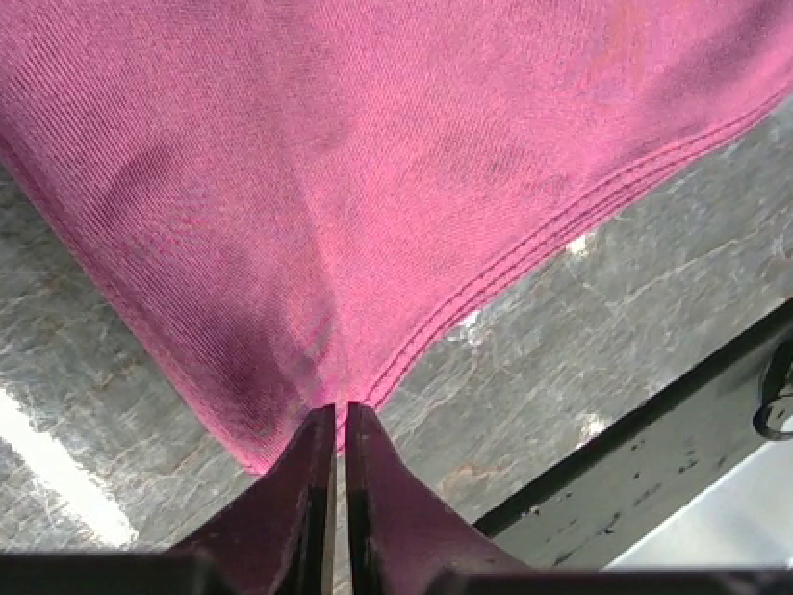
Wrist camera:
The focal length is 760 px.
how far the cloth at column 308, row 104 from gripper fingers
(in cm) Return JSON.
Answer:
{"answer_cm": 6.1}
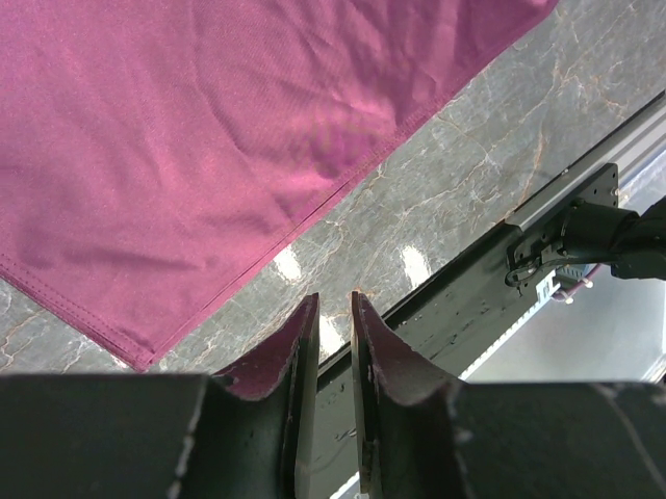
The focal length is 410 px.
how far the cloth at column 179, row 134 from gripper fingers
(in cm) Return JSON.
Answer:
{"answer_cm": 15.2}
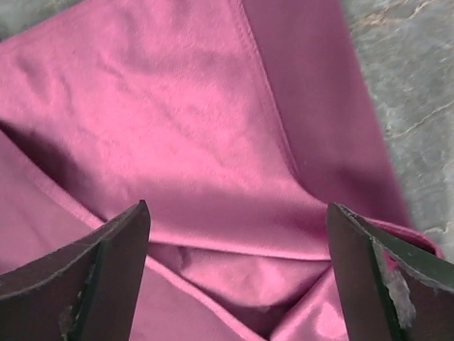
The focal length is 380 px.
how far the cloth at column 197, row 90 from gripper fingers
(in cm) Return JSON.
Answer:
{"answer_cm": 10.2}
